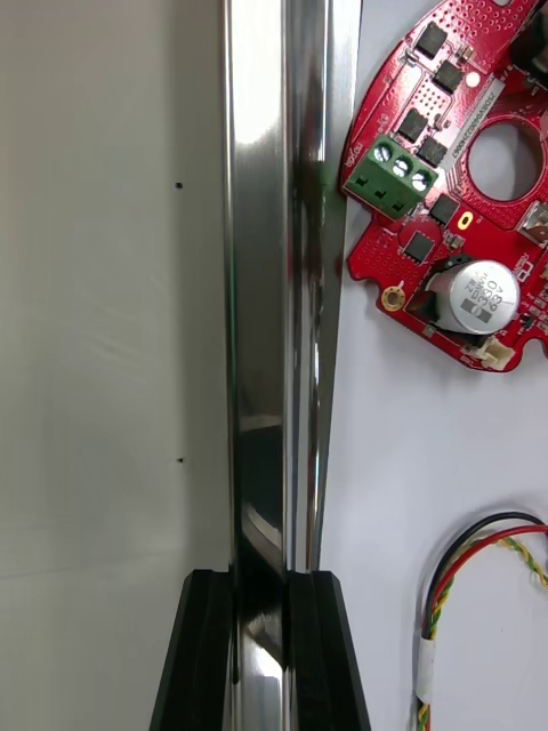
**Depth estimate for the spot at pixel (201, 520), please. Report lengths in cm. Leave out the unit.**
12.1

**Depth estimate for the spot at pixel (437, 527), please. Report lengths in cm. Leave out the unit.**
13.7

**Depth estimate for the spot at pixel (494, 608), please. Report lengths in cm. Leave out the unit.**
14.9

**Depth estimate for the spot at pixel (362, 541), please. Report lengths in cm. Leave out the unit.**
13.3

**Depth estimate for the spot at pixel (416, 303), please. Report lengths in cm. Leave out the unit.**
12.0

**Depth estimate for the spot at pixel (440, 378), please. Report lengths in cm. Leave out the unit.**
12.7

